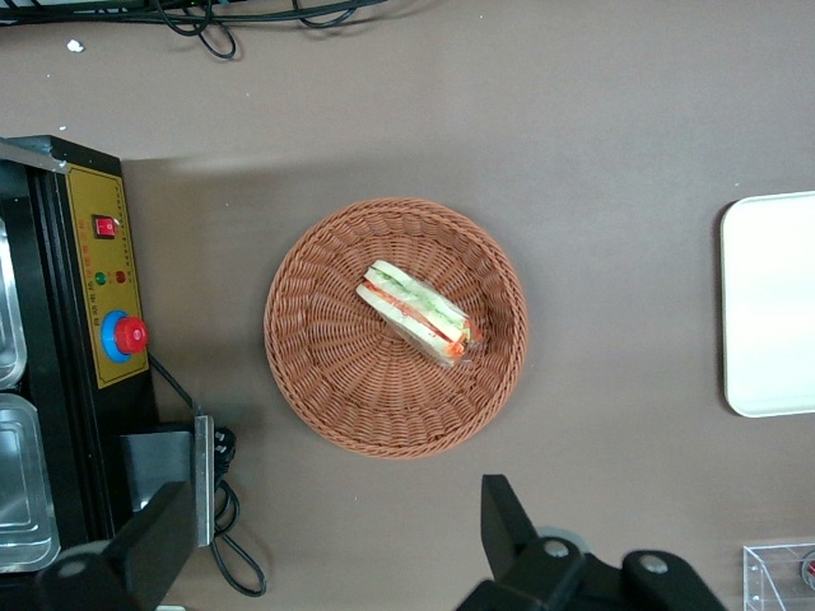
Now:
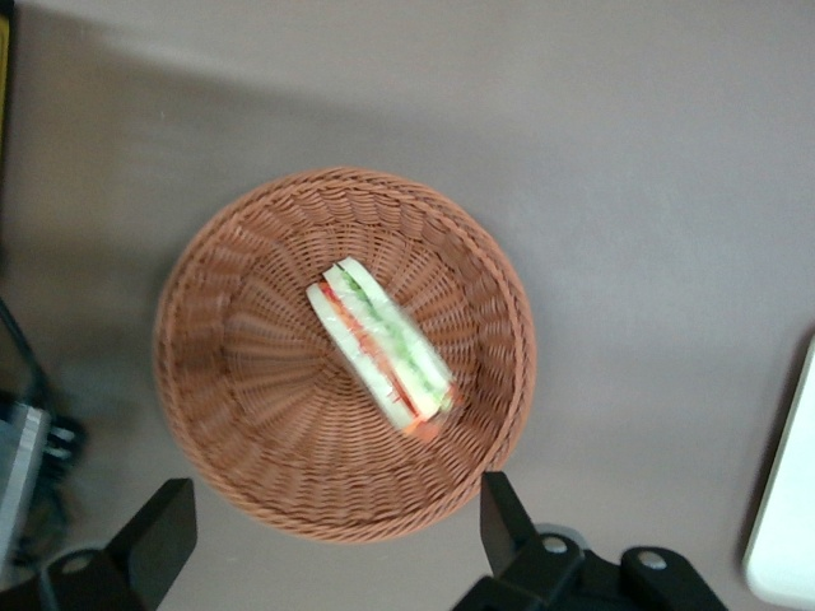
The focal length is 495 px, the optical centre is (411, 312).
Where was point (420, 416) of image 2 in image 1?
[453, 342]
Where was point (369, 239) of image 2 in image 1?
[387, 245]
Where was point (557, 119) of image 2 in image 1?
[490, 124]
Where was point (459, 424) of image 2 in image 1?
[486, 354]
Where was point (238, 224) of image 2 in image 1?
[300, 259]
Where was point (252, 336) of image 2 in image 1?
[328, 334]
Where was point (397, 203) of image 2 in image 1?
[399, 214]
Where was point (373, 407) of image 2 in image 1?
[423, 358]
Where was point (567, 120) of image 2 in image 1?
[497, 123]
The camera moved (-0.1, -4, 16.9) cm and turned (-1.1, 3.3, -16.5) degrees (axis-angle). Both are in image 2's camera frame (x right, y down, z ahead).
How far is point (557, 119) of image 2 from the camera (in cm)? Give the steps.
Match in image 1: (490, 124)
Lens distortion: small
Corrected for the turn = (490, 124) rotated by (1.1, -3.3, 16.5) degrees = (513, 141)
Disparity in x = 513 - 557 = -44 px
Pixels from centre = 513 - 411 = 102 px
Depth = (focal length * move right - pixels from centre * move ahead) / disparity = (495 * (-0.1) - 102 * 16.9) / (-44) = (-49.5 - 1723.8) / (-44) = -1773.3 / (-44) = 40.3 cm
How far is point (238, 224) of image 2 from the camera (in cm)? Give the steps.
Match in image 1: (300, 259)
Lens distortion: small
Corrected for the turn = (300, 259) rotated by (1.1, -3.3, 16.5) degrees = (291, 215)
Disparity in x = 291 - 238 = 53 px
Pixels from centre = 291 - 411 = -120 px
Depth = (focal length * move right - pixels from centre * move ahead) / disparity = (495 * (-0.1) - (-120) * 16.9) / 53 = (-49.5 - (-2028)) / 53 = 1978.5 / 53 = 37.3 cm
